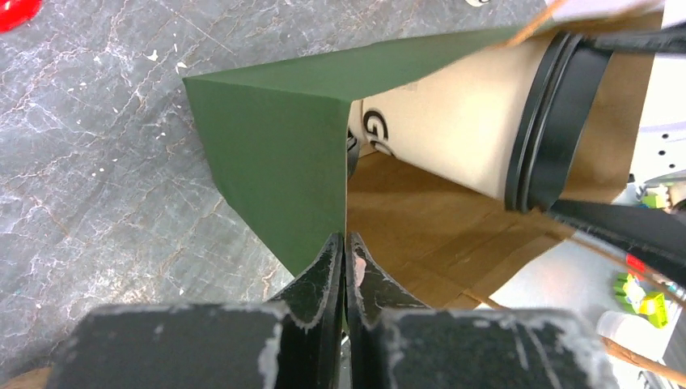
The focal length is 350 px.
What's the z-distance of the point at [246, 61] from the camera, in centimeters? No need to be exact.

38 cm

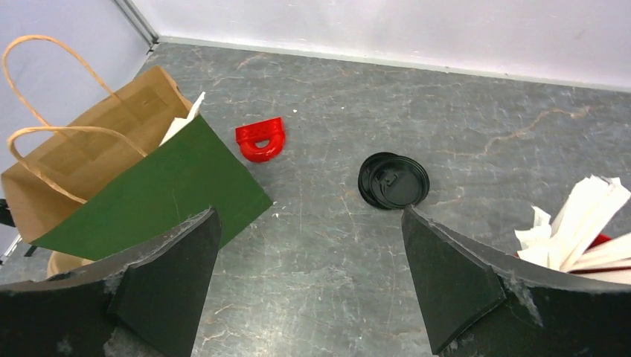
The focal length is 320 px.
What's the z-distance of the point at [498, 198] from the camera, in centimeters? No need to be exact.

50 cm

